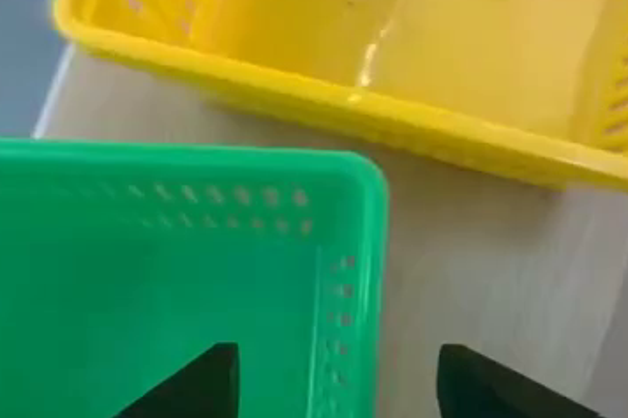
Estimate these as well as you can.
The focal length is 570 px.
Prompt: Suppose the yellow basket located at (556, 66) gets bumped leftward in the photo. Does that move it toward the centre?
A. yes B. no
Response: A

Prompt: To centre the yellow basket located at (556, 66) by extending the frame, which side should I extend, right or left?
A. left B. right
Response: B

